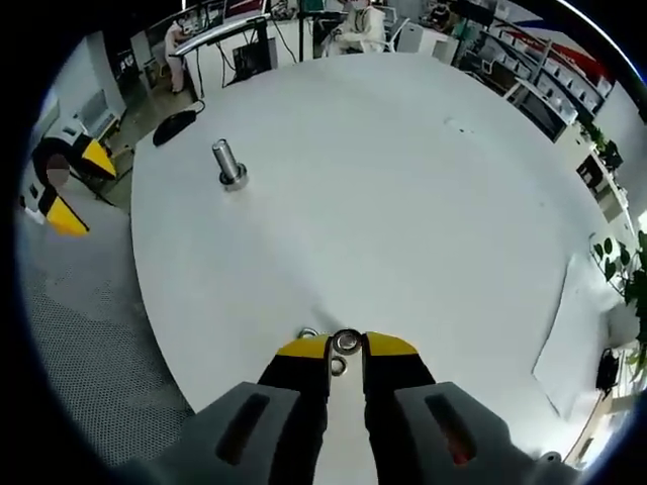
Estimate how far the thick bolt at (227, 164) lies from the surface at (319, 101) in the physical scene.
0.237 metres
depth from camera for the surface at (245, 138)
0.287 metres
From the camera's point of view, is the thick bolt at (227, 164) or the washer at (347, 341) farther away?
the thick bolt
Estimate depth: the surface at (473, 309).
0.191 metres
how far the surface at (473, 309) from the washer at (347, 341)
0.158 metres
